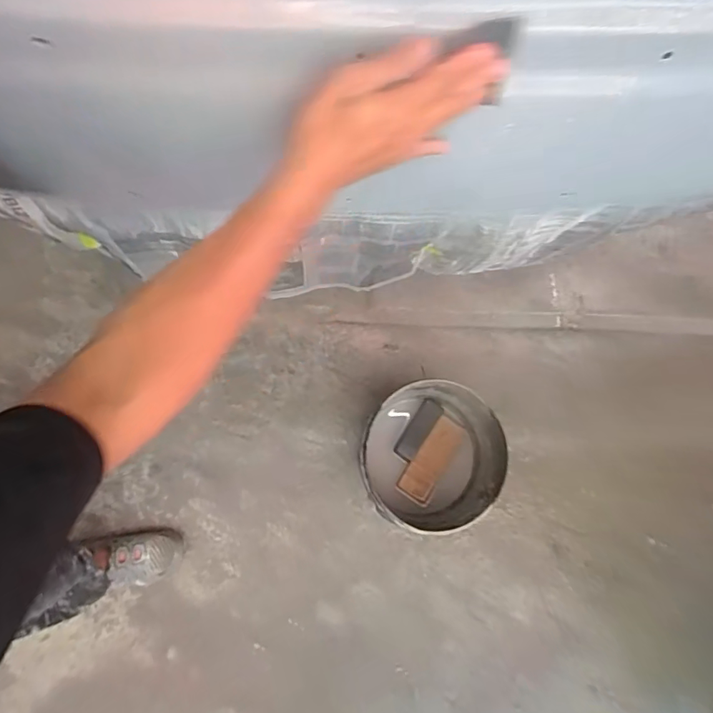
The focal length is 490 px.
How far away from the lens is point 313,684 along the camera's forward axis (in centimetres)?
117.9

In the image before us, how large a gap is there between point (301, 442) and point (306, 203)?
1.04 m

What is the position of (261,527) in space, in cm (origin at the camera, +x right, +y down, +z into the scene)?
(-24.8, 44.4, 127.0)

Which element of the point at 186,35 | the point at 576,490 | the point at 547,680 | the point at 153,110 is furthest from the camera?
the point at 576,490

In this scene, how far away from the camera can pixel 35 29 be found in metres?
0.35

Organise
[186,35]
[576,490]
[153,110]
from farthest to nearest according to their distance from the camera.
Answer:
[576,490]
[153,110]
[186,35]

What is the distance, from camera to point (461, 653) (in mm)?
1174

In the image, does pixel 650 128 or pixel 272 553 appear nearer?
pixel 650 128

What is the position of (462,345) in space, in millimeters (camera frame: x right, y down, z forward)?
(309, -32, 1424)

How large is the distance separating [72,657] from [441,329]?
124.2cm

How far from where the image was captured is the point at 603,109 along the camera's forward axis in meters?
0.44

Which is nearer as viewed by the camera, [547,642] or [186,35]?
[186,35]

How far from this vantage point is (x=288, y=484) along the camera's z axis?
1.30 meters

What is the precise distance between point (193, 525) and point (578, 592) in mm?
970

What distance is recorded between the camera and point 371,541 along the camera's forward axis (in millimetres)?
1269

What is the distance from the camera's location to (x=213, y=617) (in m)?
1.22

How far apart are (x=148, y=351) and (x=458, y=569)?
3.665 ft

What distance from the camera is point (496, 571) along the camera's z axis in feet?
4.03

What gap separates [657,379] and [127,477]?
57.33 inches

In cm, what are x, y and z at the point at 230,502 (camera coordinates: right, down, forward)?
(-33.0, 38.2, 128.1)

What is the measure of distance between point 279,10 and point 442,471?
1.03 meters

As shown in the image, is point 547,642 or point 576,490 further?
point 576,490

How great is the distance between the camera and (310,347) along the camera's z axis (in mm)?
1400
